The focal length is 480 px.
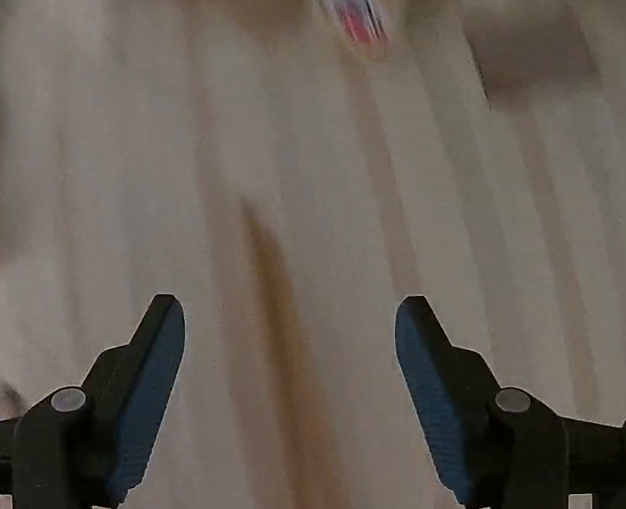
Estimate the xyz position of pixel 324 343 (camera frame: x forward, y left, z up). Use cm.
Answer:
(21.8, -0.5, -4.1)

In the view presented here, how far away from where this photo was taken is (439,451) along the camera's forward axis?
81mm

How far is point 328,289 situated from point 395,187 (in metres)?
0.056

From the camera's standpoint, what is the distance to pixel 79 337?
0.749ft

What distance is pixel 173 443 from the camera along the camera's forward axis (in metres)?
0.218

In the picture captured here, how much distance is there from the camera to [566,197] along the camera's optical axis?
21.4cm

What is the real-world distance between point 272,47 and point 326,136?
2.31 inches

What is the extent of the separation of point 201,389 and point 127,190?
0.351 feet

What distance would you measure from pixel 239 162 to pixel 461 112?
0.113 meters

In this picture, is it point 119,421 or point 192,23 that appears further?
point 192,23

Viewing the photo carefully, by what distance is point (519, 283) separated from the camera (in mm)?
212

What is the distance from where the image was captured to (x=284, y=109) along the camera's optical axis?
23.2 centimetres

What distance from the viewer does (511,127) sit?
220 millimetres

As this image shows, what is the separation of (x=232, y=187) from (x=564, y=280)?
168 millimetres

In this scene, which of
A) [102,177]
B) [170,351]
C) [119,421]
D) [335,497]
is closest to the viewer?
[119,421]

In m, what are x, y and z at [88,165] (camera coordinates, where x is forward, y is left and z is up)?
(0.238, 0.122, 0.045)

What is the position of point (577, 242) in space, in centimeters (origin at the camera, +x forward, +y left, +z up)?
(21.1, -12.9, 0.2)

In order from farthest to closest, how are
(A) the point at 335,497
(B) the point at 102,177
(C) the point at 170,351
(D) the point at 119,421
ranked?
(B) the point at 102,177, (A) the point at 335,497, (C) the point at 170,351, (D) the point at 119,421

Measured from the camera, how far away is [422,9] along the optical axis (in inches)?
9.07

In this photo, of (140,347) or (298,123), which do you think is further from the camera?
(298,123)

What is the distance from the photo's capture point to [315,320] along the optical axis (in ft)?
0.719

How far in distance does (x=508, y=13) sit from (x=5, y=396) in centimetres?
35.6

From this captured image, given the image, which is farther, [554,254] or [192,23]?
[192,23]
